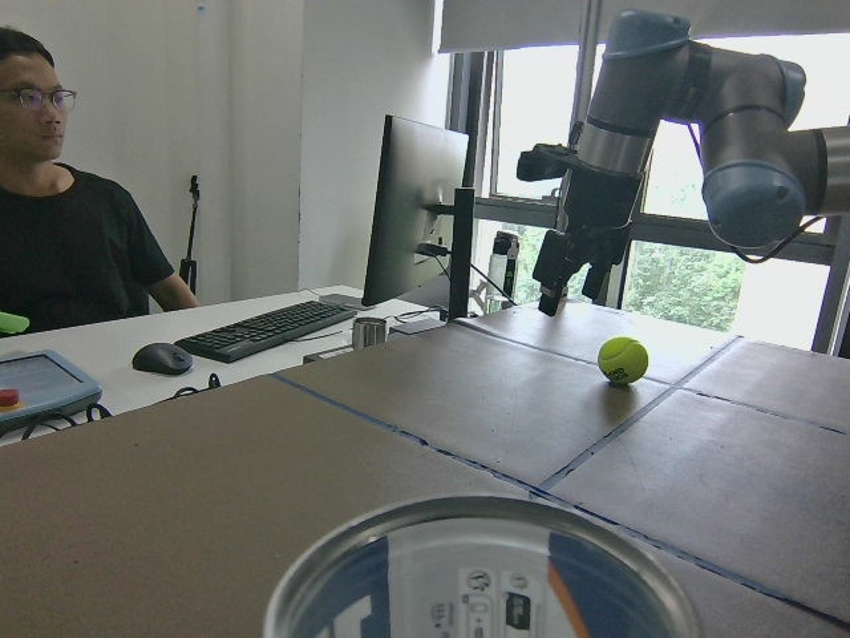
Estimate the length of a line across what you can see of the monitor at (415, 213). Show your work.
Physical size ≈ 31.3 cm
Opposite edges: (405, 292), (427, 125)
Size in pixels = √((427 - 405)² + (292 - 125)²) = 168 px
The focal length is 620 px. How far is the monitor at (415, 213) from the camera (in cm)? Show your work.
Distance = focal length × physical size / size in pixels = 620 × 31.3 / 168 = 115.5 cm
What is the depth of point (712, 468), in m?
0.637
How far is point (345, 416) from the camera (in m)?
0.698
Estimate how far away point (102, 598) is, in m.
0.398
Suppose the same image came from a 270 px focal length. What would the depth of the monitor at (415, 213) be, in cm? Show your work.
Distance = focal length × physical size / size in pixels = 270 × 31.3 / 168 = 50.3 cm
